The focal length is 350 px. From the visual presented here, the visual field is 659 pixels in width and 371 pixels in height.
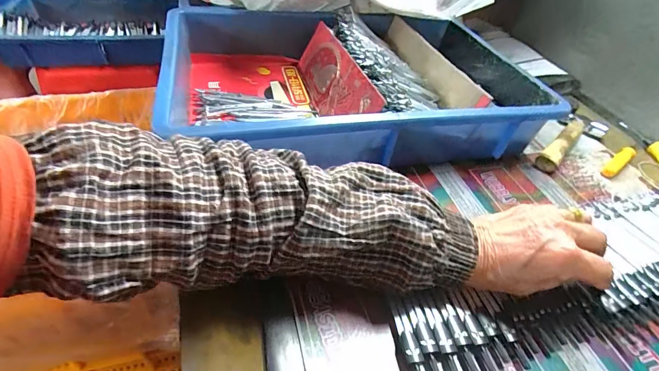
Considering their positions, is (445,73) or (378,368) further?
(445,73)

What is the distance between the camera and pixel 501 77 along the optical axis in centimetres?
47.5

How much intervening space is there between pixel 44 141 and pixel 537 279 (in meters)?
0.321

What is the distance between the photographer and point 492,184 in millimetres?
400

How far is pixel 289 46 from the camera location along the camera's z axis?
528 mm

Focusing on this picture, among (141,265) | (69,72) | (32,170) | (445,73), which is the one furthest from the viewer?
(69,72)

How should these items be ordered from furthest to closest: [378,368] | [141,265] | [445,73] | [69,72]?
[69,72], [445,73], [378,368], [141,265]

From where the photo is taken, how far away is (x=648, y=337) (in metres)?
0.282

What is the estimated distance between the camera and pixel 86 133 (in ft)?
0.615

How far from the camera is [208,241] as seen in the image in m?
0.214

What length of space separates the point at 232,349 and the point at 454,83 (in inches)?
14.15

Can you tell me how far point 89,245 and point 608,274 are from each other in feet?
1.091

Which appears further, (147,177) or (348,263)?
(348,263)

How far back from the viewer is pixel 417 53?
47.8 centimetres

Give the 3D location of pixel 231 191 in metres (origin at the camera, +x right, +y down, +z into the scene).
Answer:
(-0.060, 0.004, 0.216)

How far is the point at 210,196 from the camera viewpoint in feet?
0.706

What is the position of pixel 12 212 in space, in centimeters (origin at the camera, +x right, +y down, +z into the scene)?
(-14.7, 1.3, 16.2)

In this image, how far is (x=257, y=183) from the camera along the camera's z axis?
223 millimetres

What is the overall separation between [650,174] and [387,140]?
13.87 inches

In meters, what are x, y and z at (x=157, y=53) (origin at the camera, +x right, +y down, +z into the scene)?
(-0.389, -0.299, 0.792)

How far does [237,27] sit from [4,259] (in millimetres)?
432

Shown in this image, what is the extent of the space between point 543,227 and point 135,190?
0.272 m
